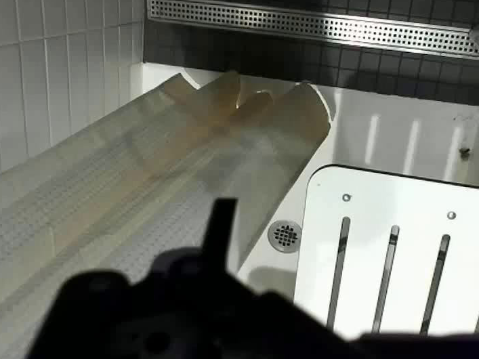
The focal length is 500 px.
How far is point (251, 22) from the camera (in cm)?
129.6
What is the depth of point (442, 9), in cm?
118.7
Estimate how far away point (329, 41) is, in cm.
126.9
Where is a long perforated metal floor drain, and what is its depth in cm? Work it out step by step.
Position in the image: (348, 30)
Edge pixels: (148, 6), (473, 44)
Apparent size = sqrt((473 - 148)^2 + (44 - 6)^2) = 327 px
True size ≈ 84.6 cm
Distance = focal length * true size / apparent size = 500 * 84.6 / 327 = 129.4 cm
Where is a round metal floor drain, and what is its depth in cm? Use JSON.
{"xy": [285, 231], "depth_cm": 155.2}
